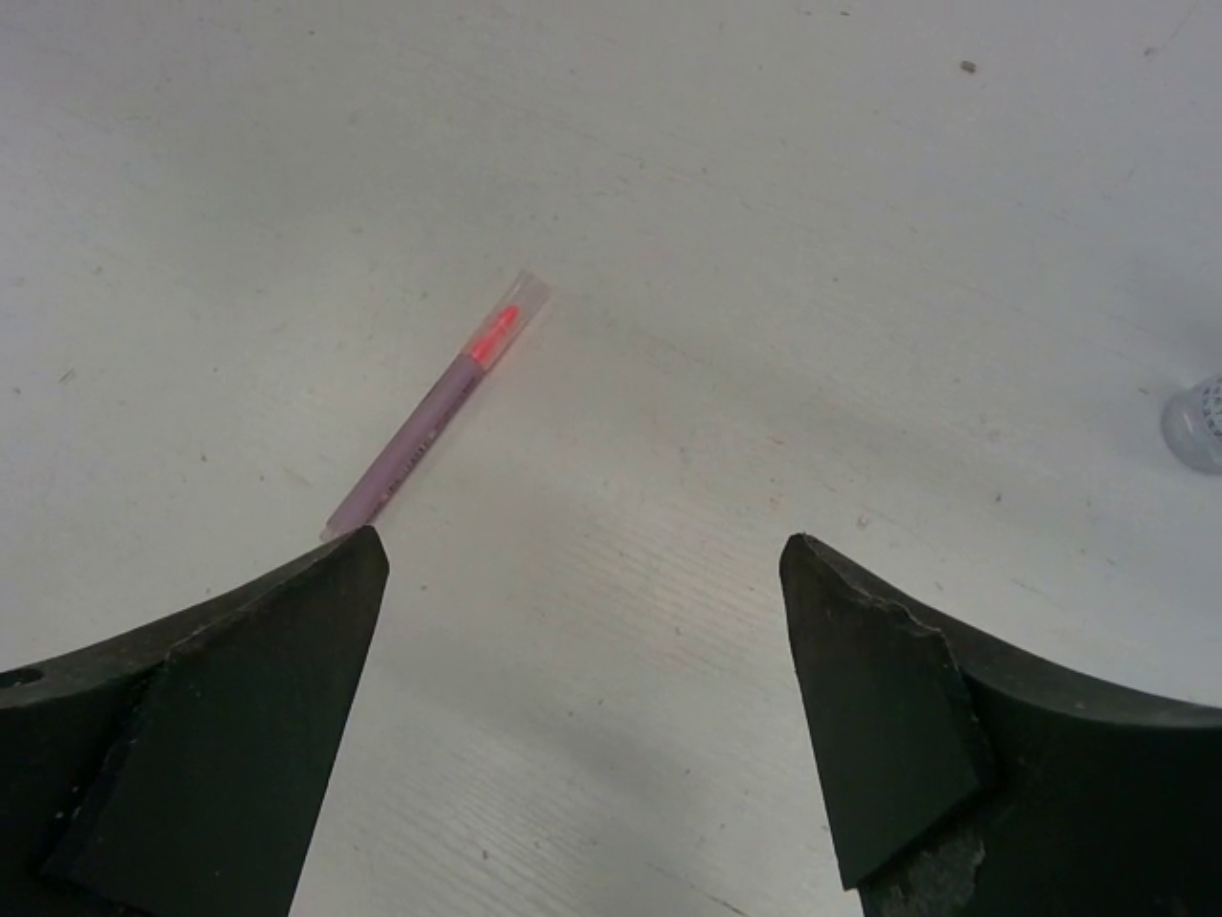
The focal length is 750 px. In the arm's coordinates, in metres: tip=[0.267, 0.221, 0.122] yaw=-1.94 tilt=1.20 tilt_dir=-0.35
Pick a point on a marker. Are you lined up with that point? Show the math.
Marker: pixel (527, 295)
Going straight down, the gripper lands at: (609, 617)
Offset right in the image ≈ -0.032 m
Offset up in the image ≈ 0.118 m
Image right, in the arm's axes = (cos(yaw), sin(yaw)) = (cos(-1.94), sin(-1.94)) = (-0.361, -0.933)
Image up, in the arm's axes = (-sin(yaw), cos(yaw)) = (0.933, -0.361)
Move = offset right × image right + offset up × image up = -0.032 × (-0.361, -0.933) + 0.118 × (0.933, -0.361) = (0.122, -0.013) m
Goal = tip + move = (0.267, 0.221) + (0.122, -0.013) = (0.389, 0.208) m
Distance to move = √(0.122² + (-0.013)²) = 0.123 m
Lined up (within 0.02 m)? 0.123 ≥ 0.02, so no
